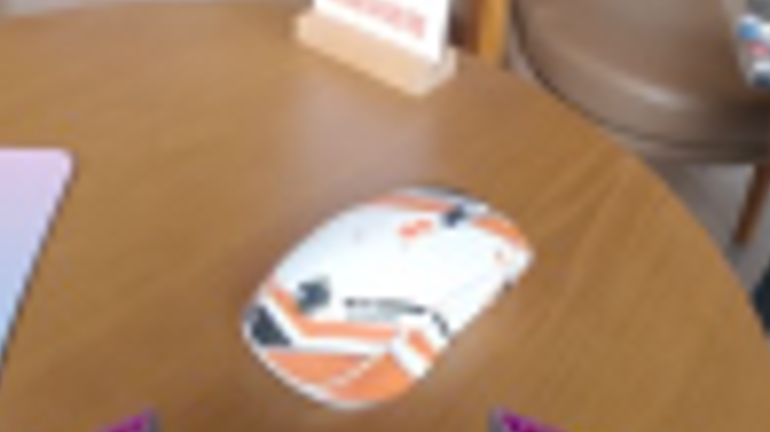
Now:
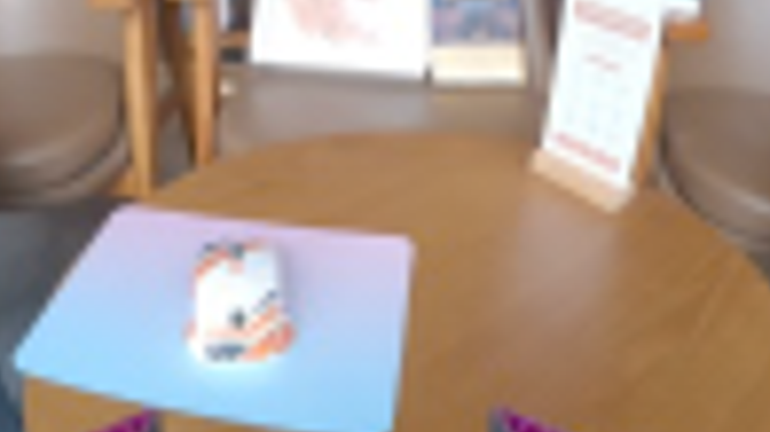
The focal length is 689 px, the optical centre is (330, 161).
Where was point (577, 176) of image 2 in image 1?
[365, 46]
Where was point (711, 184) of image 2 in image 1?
[581, 67]
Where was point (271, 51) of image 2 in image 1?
out of view
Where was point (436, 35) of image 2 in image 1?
out of view
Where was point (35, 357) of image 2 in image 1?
out of view
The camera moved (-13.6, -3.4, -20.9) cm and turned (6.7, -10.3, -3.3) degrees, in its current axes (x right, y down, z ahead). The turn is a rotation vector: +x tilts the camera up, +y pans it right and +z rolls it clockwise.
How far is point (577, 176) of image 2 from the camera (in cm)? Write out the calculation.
Same point in image 1: (365, 46)
Lens distortion: too large to triangulate
Depth by eye ~ 64.1 cm
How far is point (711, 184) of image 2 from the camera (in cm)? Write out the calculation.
Same point in image 1: (581, 67)
Lens distortion: too large to triangulate
Depth by eye ~ 85.6 cm
